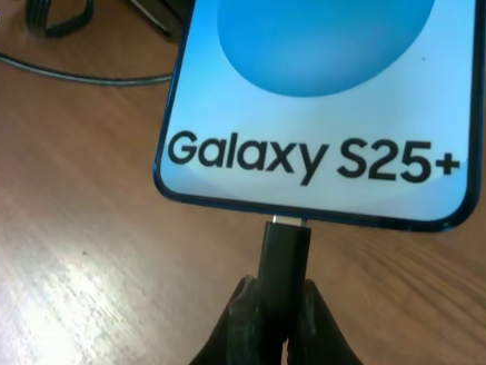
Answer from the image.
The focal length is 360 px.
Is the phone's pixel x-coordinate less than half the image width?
no
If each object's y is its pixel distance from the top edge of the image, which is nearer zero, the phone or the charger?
the phone
